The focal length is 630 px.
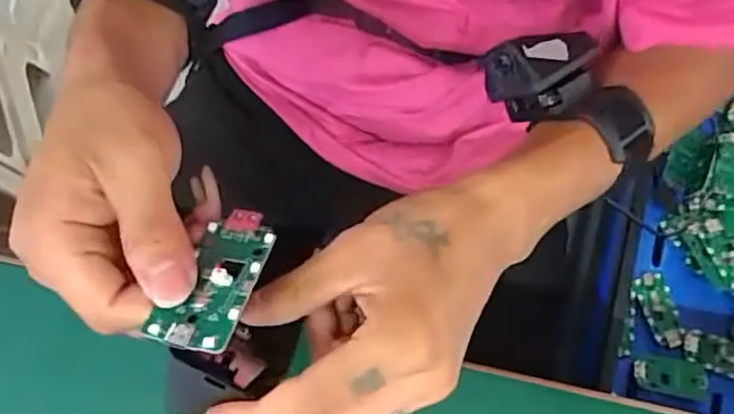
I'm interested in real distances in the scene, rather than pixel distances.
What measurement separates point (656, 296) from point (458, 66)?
0.28 metres

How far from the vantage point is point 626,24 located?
0.36 m

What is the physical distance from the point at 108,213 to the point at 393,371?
12.4 centimetres

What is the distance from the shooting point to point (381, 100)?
17.76 inches

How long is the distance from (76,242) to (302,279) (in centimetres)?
8.5

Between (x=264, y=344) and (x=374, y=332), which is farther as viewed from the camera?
(x=264, y=344)

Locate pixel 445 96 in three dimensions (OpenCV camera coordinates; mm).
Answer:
(56, -79, 449)

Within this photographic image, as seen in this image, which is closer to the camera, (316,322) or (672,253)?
(316,322)

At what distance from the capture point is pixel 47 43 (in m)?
1.17

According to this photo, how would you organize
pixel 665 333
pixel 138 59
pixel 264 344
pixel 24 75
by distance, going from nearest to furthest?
1. pixel 264 344
2. pixel 138 59
3. pixel 665 333
4. pixel 24 75

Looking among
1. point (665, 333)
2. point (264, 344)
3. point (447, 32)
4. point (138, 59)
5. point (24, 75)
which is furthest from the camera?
point (24, 75)

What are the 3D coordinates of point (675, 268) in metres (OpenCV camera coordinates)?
(0.274, 0.055, 0.560)

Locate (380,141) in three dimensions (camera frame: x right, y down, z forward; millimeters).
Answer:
(10, -51, 494)

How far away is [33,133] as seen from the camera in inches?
40.09

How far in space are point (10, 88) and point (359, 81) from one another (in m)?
0.79

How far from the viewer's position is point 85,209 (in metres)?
0.24

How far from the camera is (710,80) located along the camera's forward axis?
0.34 metres

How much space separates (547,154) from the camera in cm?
28.9

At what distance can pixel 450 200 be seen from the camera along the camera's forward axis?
10.37 inches

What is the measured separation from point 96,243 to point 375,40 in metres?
0.27

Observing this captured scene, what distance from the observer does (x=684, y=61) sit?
1.140ft

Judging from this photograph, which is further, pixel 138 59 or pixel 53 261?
pixel 138 59

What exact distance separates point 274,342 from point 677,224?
1.456 ft
